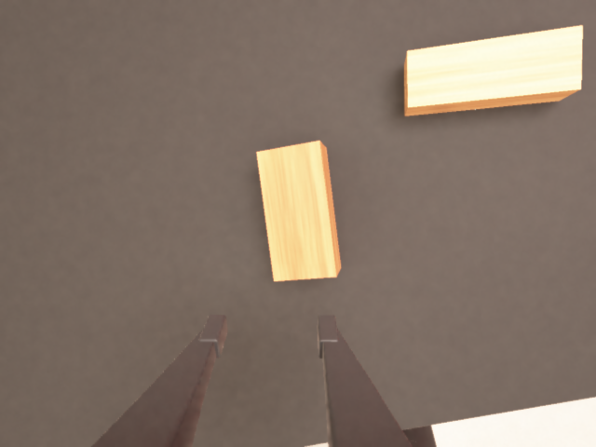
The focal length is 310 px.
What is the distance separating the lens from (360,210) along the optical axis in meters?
0.242

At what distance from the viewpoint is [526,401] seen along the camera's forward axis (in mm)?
224

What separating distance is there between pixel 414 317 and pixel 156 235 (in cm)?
23.2

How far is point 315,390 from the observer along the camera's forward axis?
26.2 centimetres

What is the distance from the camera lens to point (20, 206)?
12.78 inches

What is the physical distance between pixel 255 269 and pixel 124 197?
5.67 inches

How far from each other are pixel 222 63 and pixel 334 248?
0.178 meters

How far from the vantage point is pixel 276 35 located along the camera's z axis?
9.73 inches

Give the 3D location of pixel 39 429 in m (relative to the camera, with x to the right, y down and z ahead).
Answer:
(-0.283, 0.226, 0.342)

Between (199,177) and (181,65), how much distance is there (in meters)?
0.097

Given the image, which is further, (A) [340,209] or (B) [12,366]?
(B) [12,366]

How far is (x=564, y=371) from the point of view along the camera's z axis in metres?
0.217

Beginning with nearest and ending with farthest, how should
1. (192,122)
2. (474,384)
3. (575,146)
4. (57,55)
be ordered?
1. (575,146)
2. (474,384)
3. (192,122)
4. (57,55)

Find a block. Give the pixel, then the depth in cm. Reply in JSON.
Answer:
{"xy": [299, 211], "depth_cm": 22.2}

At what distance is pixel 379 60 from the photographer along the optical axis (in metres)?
0.230

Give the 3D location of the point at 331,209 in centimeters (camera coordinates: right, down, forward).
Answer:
(2.6, -1.1, 23.6)

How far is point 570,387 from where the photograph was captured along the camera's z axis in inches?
8.53

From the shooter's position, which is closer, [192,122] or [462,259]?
[462,259]
